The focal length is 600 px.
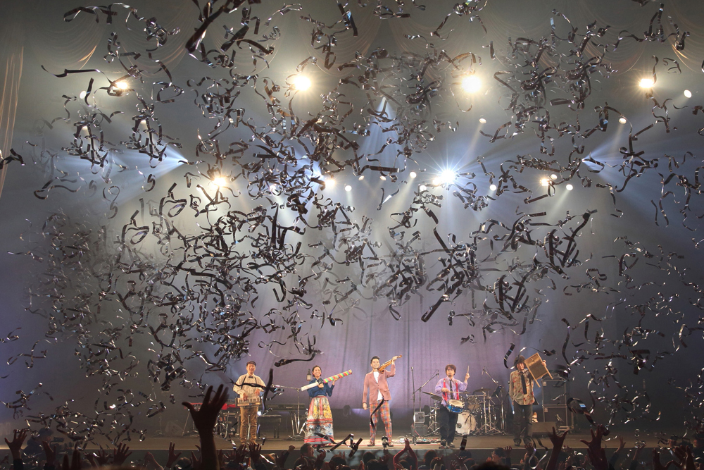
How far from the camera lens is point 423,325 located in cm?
1606

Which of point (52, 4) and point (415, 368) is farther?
point (415, 368)

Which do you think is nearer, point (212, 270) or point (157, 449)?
point (157, 449)

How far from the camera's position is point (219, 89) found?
33.1 ft

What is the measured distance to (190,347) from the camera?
7.69m

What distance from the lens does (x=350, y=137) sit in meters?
12.2

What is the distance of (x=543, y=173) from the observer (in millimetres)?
13796

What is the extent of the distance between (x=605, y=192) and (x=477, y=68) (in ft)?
22.6

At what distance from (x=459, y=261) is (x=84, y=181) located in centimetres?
920

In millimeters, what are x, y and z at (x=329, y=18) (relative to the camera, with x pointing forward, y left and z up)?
(8006, 301, 2907)

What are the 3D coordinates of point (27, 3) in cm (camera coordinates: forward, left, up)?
(747, 394, 282)

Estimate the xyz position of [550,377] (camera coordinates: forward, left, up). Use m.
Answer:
(12.18, -4.07, -2.90)

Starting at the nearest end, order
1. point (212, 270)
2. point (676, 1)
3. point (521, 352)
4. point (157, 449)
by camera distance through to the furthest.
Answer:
1. point (676, 1)
2. point (157, 449)
3. point (212, 270)
4. point (521, 352)

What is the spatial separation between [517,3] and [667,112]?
18.4ft

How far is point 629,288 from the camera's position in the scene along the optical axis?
1348 centimetres

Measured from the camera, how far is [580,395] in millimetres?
13707

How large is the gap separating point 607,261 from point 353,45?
387 inches

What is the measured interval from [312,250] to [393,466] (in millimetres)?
8692

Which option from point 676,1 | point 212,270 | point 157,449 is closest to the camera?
point 676,1

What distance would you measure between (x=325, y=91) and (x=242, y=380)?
5.35m

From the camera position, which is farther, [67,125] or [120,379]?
[120,379]

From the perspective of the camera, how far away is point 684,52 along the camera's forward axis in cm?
815

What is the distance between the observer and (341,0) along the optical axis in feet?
24.4
